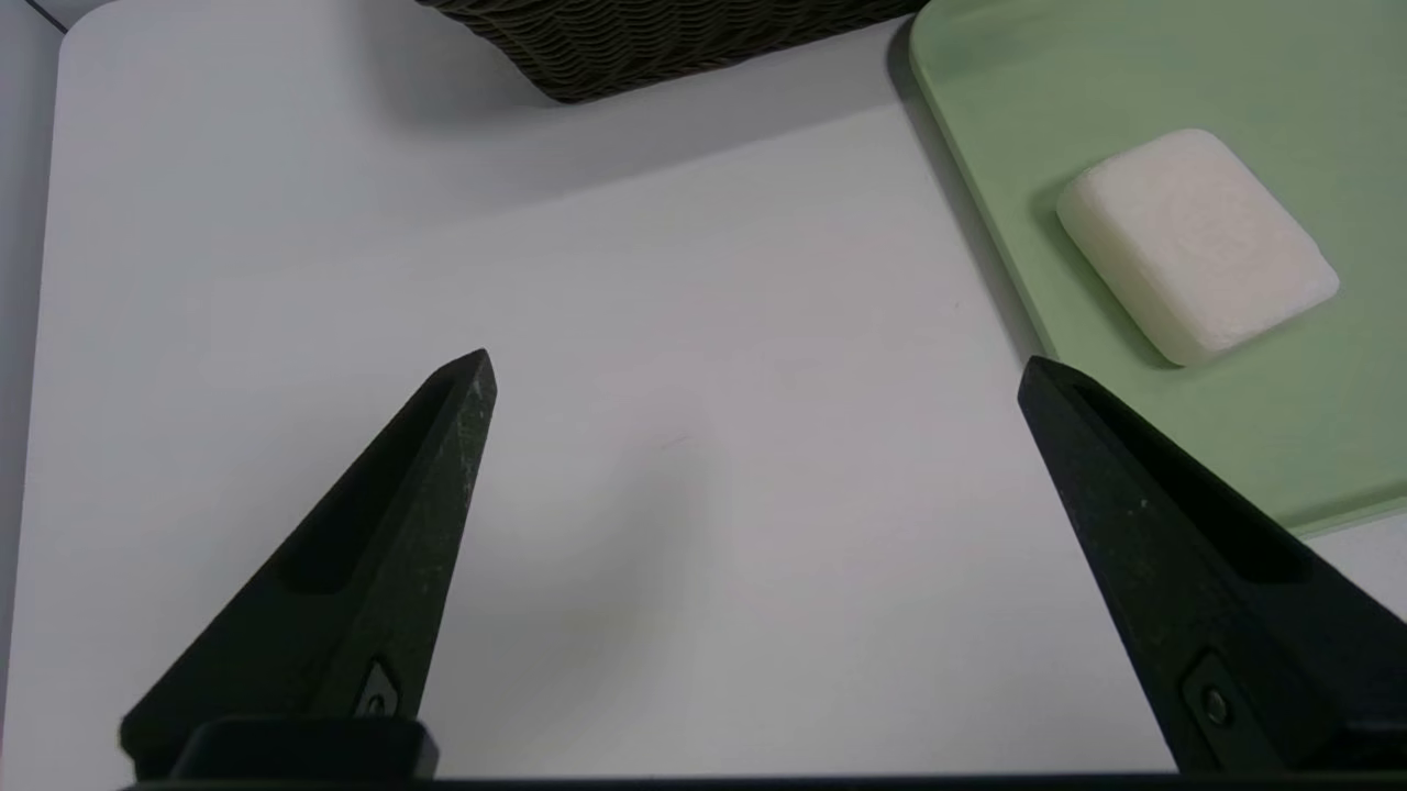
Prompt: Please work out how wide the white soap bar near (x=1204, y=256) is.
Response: I'd put it at 0.065 m.

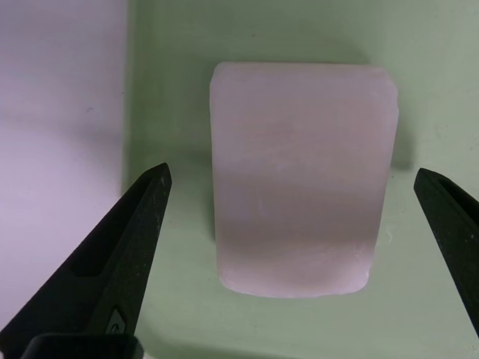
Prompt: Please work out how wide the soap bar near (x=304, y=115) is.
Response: I'd put it at 0.058 m.

